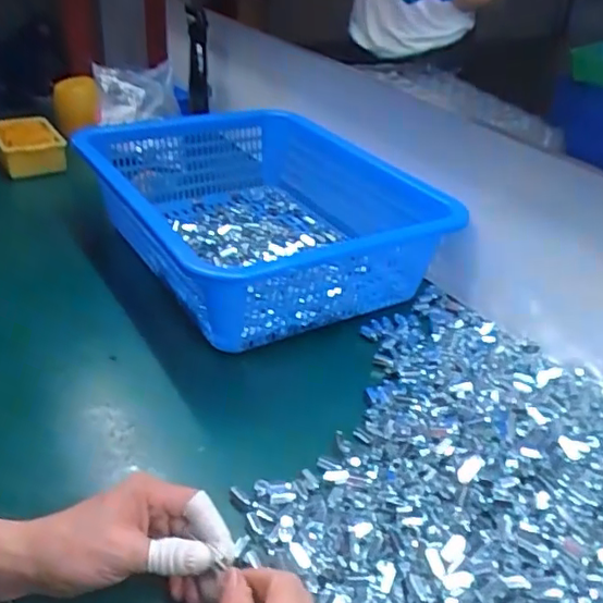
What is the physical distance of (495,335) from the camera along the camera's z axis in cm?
74.9

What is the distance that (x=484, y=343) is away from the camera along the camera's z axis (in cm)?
73.3

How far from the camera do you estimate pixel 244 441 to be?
0.593 metres

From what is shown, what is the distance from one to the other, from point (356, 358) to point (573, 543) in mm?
295

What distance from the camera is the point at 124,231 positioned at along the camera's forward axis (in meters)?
0.825

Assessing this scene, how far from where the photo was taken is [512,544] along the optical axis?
1.522ft

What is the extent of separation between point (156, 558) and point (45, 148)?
80.8cm

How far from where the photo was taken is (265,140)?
964 millimetres

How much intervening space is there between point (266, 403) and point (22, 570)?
0.269 metres

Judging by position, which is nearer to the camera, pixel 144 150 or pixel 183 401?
pixel 183 401

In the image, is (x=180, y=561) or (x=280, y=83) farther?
(x=280, y=83)

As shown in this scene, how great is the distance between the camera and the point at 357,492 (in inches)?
20.51

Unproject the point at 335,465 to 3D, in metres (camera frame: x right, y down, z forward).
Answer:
(0.031, 0.146, 0.561)

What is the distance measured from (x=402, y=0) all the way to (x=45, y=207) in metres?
0.859

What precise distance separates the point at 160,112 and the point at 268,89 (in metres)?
0.195

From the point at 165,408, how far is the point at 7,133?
2.111 feet

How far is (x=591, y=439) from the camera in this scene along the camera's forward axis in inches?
21.51

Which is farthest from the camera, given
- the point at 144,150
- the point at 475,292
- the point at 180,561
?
the point at 144,150

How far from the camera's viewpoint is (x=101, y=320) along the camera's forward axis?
2.500 feet

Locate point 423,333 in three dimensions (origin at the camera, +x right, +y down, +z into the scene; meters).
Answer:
(0.144, 0.038, 0.738)

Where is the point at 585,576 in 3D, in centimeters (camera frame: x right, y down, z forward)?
(20.0, 19.4, 44.4)

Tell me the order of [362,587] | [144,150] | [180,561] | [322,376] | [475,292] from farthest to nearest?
[144,150] > [475,292] > [322,376] > [362,587] > [180,561]

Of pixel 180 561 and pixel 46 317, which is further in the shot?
pixel 46 317
